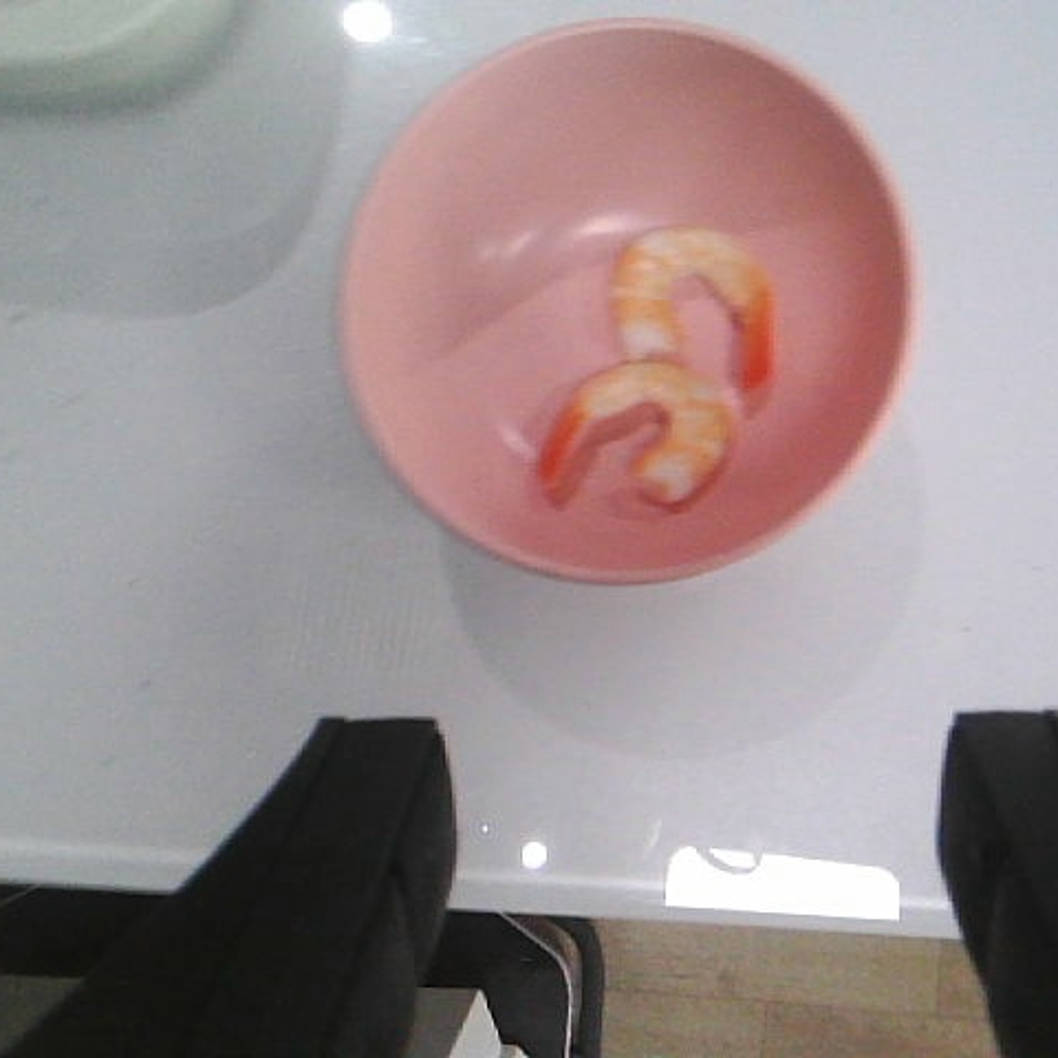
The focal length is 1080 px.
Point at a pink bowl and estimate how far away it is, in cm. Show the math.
Pixel: (437, 309)
Edges: (486, 547), (766, 57)
Size in the image = sqrt((766 - 486)^2 + (547 - 57)^2) = 564 px
Actual size ≈ 14.1 cm
Distance from the camera = focal length * actual size / size in the image = 1080 * 14.1 / 564 = 27.0 cm
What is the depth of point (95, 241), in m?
0.311
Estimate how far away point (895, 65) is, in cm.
33.6
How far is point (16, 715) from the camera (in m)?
0.289
